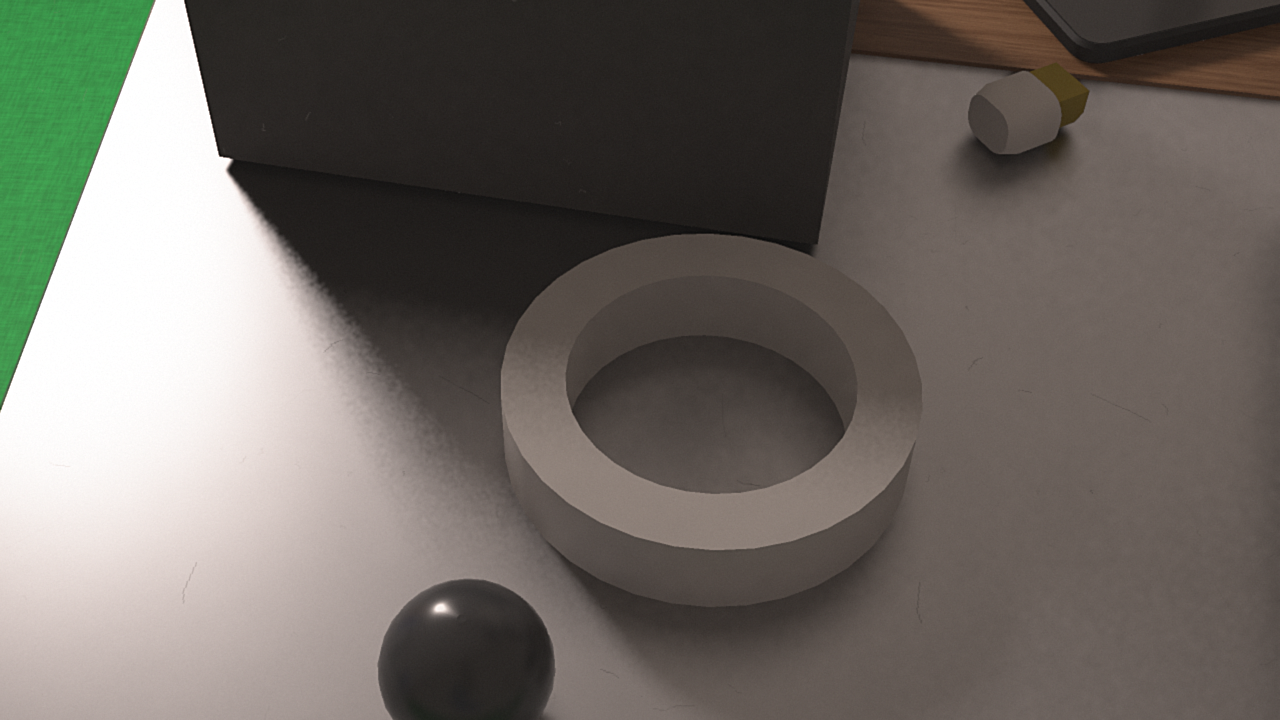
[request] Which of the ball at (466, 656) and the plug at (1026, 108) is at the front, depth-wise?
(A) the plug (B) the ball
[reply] (B) the ball
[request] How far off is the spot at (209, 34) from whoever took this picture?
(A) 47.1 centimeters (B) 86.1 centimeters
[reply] (A) 47.1 centimeters
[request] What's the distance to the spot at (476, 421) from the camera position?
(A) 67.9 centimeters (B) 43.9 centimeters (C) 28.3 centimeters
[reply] (B) 43.9 centimeters
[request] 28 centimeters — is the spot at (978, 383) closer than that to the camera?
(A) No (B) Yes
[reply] (A) No
